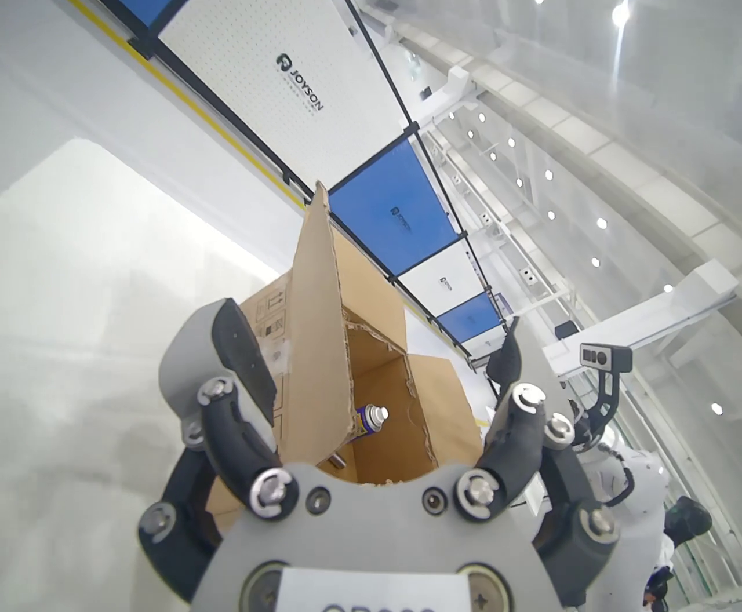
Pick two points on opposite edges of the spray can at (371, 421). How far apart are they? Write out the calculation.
Physical size ≈ 4.6 cm
Edge pixels: (371, 404), (371, 434)
Size in the image = 434 − 404 = 30 px
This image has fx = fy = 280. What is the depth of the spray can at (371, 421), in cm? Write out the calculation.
Depth = focal length × physical size ÷ size in the image = 280 × 4.6 ÷ 30 = 42.9 cm
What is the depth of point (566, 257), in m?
8.64
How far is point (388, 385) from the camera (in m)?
0.53
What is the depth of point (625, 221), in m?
6.81
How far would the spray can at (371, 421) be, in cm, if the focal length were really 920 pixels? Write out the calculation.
Depth = focal length × physical size ÷ size in the image = 920 × 4.6 ÷ 30 = 141.1 cm
